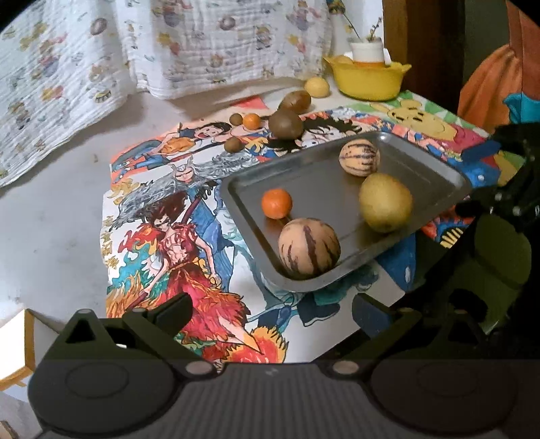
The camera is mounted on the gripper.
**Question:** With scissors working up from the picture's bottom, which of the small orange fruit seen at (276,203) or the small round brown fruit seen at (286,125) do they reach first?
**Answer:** The small orange fruit.

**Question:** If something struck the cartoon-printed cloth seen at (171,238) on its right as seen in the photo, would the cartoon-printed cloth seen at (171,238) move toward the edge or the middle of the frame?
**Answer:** The edge.

